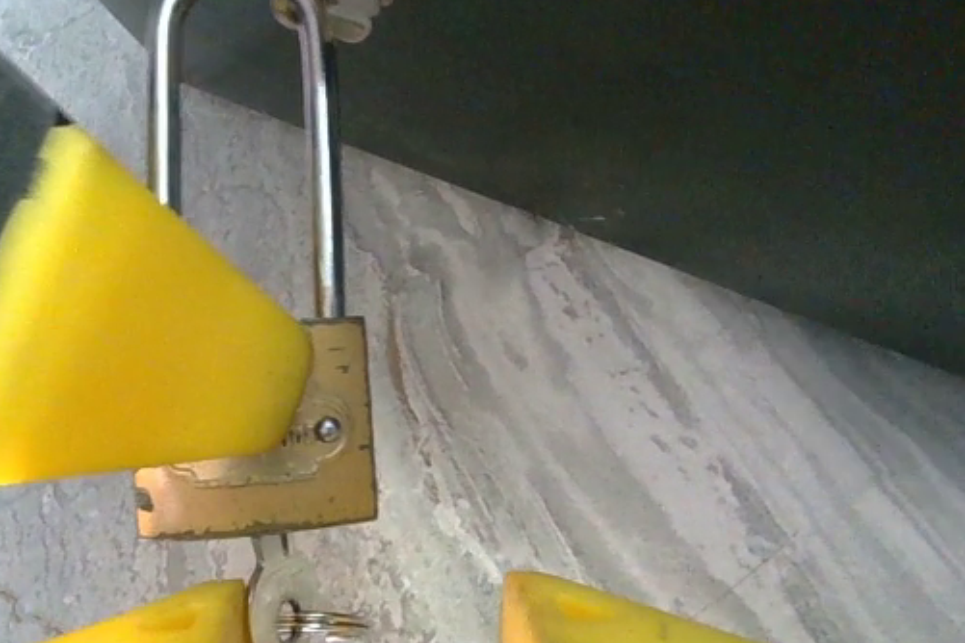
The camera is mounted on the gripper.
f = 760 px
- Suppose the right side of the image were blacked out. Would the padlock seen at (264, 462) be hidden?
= no
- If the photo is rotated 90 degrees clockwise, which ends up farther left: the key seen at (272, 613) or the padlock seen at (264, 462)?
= the key
